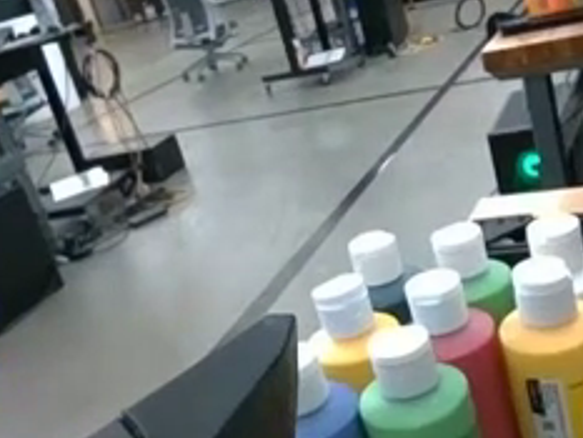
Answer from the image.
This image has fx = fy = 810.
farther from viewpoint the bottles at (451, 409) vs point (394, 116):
Point (394, 116).
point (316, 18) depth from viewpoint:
603 centimetres.
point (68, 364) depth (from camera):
282 centimetres.
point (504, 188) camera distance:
218 centimetres.
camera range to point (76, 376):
272 centimetres.
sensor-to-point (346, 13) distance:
585 centimetres.
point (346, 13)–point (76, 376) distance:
387 centimetres.
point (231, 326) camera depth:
272 centimetres.
